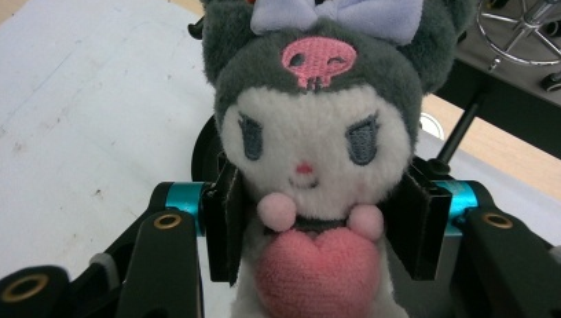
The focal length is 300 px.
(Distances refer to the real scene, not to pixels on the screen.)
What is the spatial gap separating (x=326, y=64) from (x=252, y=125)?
2.2 centimetres

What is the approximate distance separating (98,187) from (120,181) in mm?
26

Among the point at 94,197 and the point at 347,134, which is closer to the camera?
the point at 347,134

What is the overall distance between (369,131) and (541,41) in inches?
49.08

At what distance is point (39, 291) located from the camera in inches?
1.91

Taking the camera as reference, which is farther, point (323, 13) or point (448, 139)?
point (448, 139)

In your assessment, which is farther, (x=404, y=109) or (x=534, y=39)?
(x=534, y=39)

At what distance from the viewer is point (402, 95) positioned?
6.5 centimetres

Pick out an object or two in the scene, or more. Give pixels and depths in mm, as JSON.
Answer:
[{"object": "plush doll", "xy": [315, 138], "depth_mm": 65}]

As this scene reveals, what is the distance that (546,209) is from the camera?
0.28m

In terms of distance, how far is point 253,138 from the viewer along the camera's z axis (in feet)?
0.23

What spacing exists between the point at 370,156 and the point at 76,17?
0.50 m

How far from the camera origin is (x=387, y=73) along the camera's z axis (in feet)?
0.21

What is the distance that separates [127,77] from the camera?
0.37 meters

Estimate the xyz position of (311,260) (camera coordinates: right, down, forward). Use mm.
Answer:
(6, 21, 62)

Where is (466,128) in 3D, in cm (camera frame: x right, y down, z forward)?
(7.4, -1.2, 11.8)

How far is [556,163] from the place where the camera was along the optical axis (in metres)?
0.29

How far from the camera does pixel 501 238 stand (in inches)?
2.39
